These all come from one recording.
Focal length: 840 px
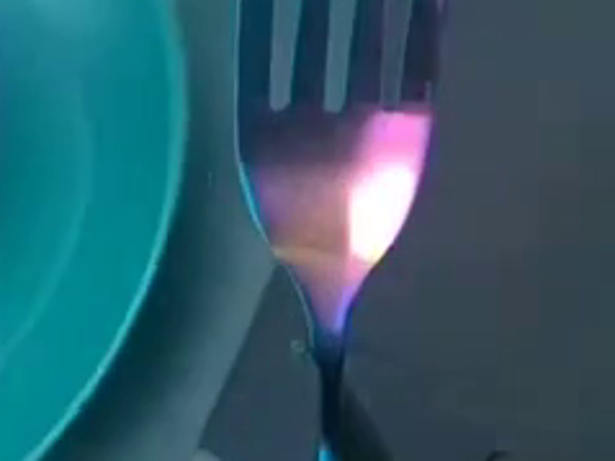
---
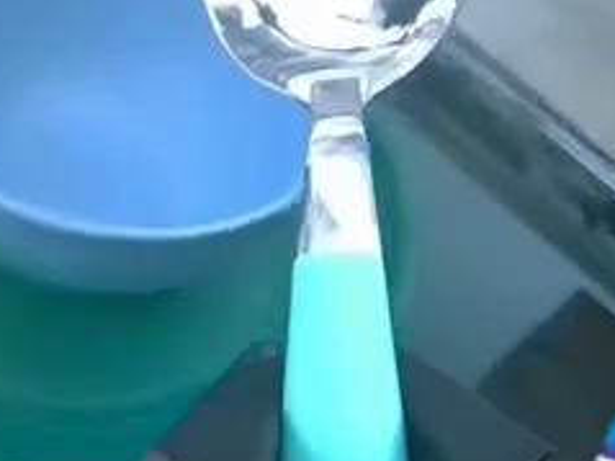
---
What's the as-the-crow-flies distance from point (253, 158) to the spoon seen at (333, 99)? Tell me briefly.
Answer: approx 17.8cm
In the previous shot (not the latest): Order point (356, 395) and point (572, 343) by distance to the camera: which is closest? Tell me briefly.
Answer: point (356, 395)
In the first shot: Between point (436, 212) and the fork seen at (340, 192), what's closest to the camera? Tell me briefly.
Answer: That would be the fork seen at (340, 192).
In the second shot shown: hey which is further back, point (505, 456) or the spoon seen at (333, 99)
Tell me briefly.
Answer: It's the spoon seen at (333, 99).
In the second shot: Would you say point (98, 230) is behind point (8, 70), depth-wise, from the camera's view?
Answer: Nope.
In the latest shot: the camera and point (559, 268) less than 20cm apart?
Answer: Nope.
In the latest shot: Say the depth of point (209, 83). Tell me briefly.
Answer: The depth is 32.4cm.
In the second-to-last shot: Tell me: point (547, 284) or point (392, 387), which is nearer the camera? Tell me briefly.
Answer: Point (392, 387) is closer.
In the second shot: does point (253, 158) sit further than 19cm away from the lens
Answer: Yep.
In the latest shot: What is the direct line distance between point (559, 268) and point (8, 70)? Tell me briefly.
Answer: It's about 25.0cm.
